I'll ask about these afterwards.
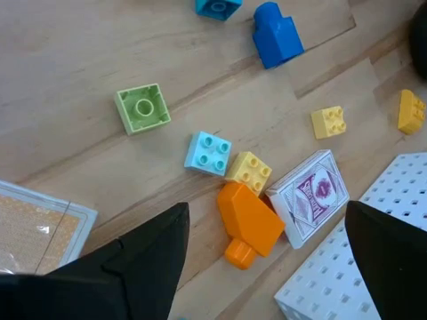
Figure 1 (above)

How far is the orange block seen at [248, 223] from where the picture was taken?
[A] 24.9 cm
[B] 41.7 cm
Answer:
A
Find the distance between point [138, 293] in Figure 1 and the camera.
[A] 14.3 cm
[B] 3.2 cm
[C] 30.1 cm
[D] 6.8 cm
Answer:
D
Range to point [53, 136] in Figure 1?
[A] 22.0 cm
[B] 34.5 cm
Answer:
A
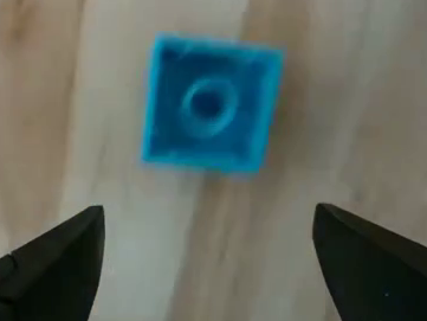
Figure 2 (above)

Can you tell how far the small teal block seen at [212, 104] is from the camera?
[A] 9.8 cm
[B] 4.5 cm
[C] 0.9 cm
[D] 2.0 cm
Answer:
A
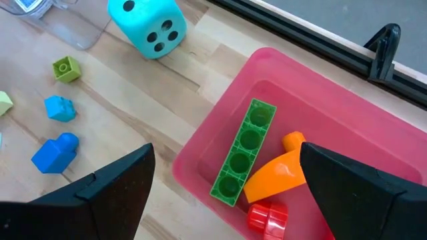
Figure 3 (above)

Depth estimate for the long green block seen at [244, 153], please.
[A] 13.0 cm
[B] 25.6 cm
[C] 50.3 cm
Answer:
B
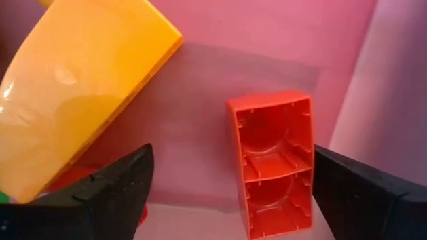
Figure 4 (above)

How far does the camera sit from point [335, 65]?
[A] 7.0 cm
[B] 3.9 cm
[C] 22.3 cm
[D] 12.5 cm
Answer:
D
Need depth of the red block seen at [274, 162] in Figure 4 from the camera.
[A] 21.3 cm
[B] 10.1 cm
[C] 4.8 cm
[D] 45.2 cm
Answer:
B
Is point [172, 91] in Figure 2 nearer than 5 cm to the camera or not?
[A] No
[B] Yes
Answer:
A
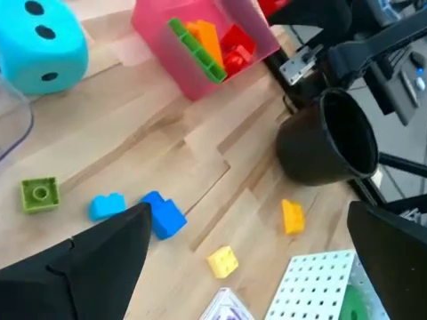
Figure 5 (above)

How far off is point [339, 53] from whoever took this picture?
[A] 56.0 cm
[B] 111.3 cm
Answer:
A
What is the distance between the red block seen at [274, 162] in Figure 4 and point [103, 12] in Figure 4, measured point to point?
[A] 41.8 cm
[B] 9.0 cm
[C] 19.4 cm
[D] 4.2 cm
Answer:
B
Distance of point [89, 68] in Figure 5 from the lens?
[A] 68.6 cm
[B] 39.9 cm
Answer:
B
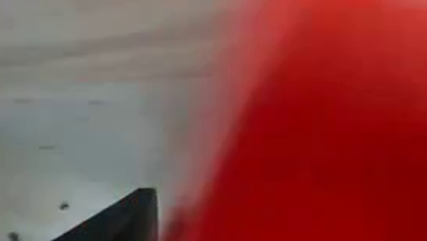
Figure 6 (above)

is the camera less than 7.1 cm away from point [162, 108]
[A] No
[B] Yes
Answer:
A
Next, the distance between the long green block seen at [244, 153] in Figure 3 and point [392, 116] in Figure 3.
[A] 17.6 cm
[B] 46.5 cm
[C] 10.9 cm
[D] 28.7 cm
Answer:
A
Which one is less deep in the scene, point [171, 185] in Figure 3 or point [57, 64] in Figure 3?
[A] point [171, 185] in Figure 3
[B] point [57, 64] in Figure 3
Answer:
A
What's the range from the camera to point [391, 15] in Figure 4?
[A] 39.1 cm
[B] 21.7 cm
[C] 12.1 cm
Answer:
C
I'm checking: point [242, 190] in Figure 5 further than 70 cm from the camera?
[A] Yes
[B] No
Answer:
B
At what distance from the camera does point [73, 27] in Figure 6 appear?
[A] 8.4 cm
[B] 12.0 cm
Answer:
A
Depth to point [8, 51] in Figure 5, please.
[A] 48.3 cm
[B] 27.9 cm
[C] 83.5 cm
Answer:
B
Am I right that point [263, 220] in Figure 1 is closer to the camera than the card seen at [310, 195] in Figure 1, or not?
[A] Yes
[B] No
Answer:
A
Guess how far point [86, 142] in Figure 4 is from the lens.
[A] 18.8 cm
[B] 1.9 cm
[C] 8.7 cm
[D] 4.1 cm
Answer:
C
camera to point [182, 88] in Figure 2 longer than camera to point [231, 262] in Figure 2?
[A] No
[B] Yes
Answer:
A
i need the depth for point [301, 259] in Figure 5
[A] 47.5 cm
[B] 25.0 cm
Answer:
A
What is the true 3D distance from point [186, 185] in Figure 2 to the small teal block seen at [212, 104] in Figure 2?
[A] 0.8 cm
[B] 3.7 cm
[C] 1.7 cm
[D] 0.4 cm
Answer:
B
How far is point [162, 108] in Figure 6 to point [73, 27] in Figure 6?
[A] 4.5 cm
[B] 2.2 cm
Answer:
B
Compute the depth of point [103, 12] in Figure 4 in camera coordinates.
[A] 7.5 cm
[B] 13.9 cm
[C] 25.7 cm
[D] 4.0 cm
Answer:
A
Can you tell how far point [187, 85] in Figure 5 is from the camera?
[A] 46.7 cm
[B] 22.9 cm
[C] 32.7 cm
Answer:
A
